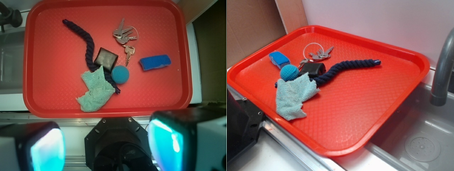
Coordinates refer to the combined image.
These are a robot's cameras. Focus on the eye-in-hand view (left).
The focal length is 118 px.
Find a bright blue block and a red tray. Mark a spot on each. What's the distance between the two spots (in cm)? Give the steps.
Bright blue block: pixel (155, 61), depth ≈ 27.6 cm
Red tray: pixel (35, 71), depth ≈ 28.4 cm
Offset in the image plane ≈ 29.4 cm
Depth offset = 28.4 - 27.6 = 0.8 cm
Straight-line distance = √(offset in the image plane² + depth offset²) = √(29.4² + 0.8²) = 29.4 cm
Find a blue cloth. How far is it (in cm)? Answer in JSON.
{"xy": [94, 93], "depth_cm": 26.1}
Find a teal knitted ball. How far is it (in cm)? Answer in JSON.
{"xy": [120, 75], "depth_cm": 25.8}
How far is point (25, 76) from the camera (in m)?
0.271
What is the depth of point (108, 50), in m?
0.292
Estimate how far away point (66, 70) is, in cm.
28.7
